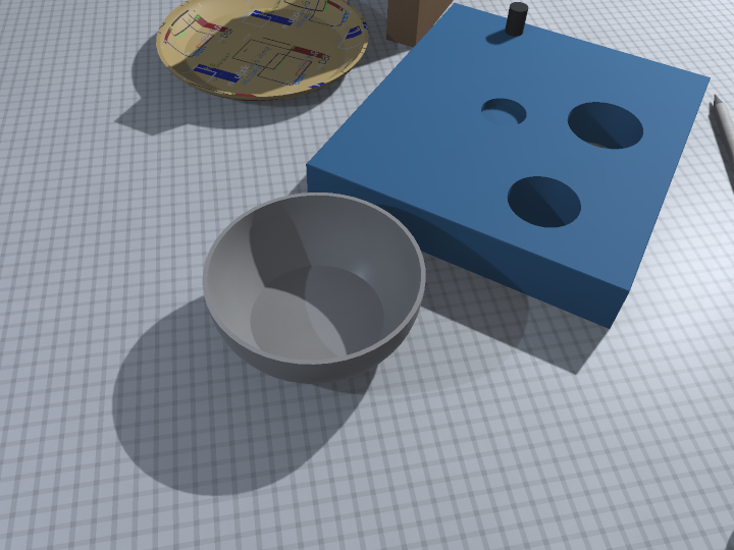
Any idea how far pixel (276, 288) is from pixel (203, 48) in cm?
25.0 cm
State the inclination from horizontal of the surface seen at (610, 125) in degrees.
90°
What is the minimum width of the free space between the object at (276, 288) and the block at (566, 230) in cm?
2.0 cm
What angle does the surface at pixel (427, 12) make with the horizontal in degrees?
90°
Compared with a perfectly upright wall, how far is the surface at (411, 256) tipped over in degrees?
5°
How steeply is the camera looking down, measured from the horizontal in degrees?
51°
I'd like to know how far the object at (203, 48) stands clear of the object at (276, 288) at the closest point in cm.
12.7 cm
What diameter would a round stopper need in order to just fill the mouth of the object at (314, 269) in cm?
10.6 cm
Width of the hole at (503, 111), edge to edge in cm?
3.0 cm
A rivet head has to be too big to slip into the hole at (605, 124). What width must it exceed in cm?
4.8 cm
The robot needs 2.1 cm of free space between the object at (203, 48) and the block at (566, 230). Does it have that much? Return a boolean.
true
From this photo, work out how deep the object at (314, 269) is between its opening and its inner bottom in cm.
4.0 cm
